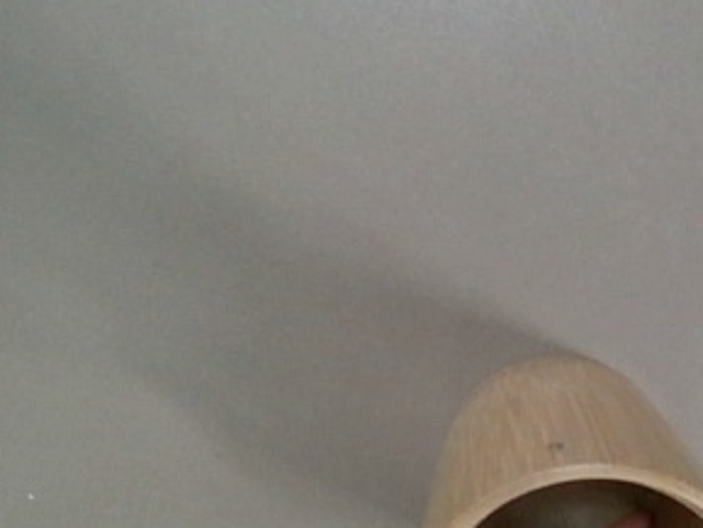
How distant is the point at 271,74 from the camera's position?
0.32 meters

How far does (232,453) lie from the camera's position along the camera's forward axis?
1.096ft

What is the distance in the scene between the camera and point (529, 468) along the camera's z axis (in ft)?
0.65

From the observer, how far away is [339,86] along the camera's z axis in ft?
1.04

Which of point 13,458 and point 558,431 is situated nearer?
point 558,431

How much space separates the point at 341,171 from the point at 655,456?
0.15m

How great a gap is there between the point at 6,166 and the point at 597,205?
0.20m

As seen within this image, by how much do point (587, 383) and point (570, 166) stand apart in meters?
0.07

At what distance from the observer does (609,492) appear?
0.30 m

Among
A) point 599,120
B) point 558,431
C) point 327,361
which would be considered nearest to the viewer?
point 558,431

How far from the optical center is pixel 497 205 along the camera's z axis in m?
0.31

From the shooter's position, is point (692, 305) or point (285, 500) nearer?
point (692, 305)

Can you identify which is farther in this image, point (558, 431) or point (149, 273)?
point (149, 273)

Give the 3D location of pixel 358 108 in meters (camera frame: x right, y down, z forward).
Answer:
(0.003, -0.052, 0.317)

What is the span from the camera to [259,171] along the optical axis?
324 millimetres

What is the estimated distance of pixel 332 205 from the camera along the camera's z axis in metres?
0.32

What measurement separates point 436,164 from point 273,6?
75 millimetres

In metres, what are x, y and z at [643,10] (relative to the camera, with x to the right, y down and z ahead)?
(0.096, -0.084, 0.300)

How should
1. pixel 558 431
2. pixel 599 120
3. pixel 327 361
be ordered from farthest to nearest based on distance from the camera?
pixel 327 361 > pixel 599 120 > pixel 558 431

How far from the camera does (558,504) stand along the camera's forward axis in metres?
0.31

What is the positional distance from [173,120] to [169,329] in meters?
0.07

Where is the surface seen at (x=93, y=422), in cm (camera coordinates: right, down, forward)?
(-8.6, 5.4, 34.0)

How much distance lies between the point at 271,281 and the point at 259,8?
0.09m
